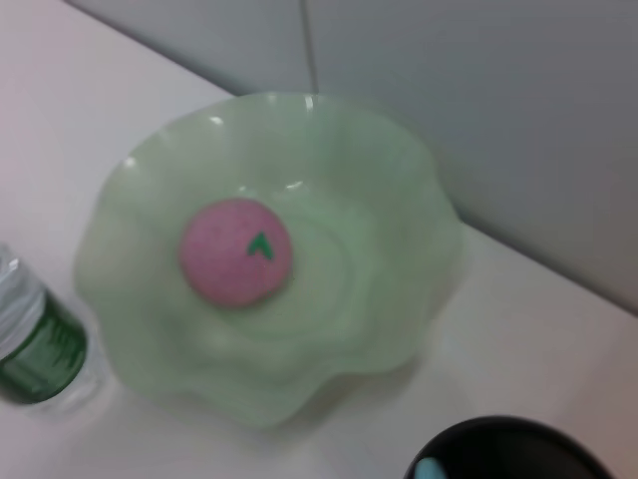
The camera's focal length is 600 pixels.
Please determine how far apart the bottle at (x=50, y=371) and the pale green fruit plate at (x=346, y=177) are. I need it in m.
0.210 m.
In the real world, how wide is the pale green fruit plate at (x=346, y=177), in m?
0.204 m.
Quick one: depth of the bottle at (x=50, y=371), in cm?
31.3 cm.
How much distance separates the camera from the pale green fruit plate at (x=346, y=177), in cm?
40.3 cm.
